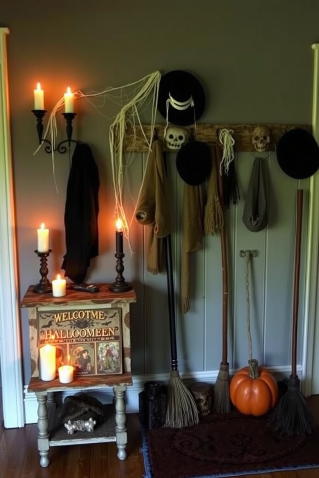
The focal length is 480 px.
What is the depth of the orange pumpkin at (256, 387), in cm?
256.4
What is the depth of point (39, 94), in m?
2.324
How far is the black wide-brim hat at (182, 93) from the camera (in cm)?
249.6
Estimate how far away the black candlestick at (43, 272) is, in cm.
241.0
